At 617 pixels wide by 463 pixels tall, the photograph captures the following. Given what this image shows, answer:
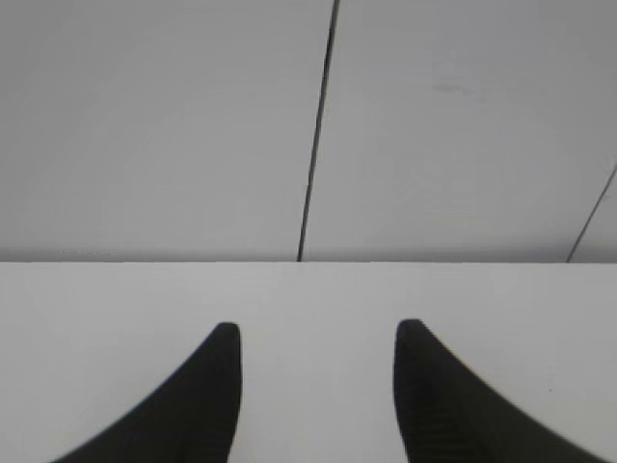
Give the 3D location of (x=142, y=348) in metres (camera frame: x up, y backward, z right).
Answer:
(-0.123, -0.441, -0.154)

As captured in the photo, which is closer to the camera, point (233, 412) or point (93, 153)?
point (233, 412)

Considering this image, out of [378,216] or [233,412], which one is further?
[378,216]

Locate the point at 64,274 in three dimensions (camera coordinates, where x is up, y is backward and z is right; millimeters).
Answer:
(-64, -518, -265)

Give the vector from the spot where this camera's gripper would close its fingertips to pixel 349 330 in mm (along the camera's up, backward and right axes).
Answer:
(-80, -359, 39)

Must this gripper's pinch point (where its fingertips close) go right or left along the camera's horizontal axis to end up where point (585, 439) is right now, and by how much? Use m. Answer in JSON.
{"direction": "right", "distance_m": 0.228}

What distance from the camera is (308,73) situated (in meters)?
0.449

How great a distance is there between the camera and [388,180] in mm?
531

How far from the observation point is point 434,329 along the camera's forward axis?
490 mm

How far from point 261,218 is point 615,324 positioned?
403 millimetres

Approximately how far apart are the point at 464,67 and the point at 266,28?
0.623ft

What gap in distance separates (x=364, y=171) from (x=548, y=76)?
0.200m

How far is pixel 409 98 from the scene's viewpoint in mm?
478

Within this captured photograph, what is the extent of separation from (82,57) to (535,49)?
1.348 ft

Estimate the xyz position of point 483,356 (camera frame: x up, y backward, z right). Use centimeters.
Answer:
(-13.7, -46.4, 17.0)

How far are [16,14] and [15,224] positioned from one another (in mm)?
225

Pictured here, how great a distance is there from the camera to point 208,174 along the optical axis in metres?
0.496

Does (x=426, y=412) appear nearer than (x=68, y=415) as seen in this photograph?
Yes

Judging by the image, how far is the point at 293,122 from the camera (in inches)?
18.83

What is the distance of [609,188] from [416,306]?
270 mm

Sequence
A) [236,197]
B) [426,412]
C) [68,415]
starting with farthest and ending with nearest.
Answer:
[236,197] → [68,415] → [426,412]

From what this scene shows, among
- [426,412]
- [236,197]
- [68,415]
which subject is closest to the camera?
[426,412]

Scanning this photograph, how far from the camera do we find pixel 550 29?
43.9 cm

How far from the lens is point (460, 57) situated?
1.469 feet

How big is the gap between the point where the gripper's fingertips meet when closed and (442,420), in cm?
4.1

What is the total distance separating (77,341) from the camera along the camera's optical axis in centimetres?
44.3

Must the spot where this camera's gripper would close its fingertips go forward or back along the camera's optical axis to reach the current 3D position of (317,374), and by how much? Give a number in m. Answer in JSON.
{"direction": "forward", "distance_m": 0.311}
